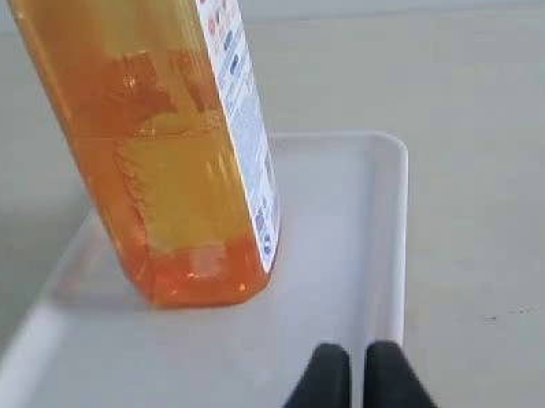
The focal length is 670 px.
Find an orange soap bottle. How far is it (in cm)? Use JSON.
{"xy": [152, 115], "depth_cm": 28.9}
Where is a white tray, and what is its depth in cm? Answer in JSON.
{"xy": [133, 389], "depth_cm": 32.5}
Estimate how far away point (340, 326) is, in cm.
34.5
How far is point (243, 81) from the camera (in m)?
0.331
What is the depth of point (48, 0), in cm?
26.1
